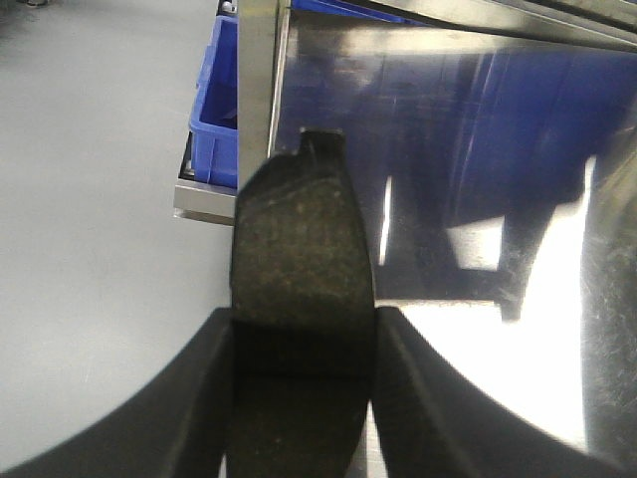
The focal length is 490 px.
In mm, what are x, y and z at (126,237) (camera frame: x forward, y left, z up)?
(1224, 449, -46)

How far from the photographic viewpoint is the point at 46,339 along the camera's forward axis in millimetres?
1068

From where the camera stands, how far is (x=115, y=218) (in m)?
1.252

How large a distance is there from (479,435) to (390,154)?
404 mm

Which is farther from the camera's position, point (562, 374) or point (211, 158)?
point (211, 158)

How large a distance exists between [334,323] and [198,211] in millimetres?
997

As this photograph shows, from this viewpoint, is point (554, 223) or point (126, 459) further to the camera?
point (554, 223)

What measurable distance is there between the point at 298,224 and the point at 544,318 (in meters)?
0.315

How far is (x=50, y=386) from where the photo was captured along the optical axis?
1016 mm

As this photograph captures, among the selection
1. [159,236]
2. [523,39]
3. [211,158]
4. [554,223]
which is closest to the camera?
[554,223]

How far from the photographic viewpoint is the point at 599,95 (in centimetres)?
56.9

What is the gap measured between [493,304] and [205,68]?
2.560 feet

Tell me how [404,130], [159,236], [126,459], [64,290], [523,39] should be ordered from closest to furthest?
1. [126,459]
2. [404,130]
3. [523,39]
4. [64,290]
5. [159,236]

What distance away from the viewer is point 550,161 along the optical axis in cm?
48.2

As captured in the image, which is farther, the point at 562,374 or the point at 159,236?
the point at 159,236

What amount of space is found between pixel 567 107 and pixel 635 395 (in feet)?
1.084

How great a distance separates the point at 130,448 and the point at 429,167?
1.372ft

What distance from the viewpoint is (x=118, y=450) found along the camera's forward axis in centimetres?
6.6

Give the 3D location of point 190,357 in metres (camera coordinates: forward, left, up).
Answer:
(0.096, 0.023, -0.027)

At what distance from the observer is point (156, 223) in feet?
4.118

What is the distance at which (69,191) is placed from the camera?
1285 millimetres

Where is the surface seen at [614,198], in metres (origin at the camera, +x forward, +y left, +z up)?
(0.458, -0.284, 0.019)

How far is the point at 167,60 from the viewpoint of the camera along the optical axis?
162.8 centimetres
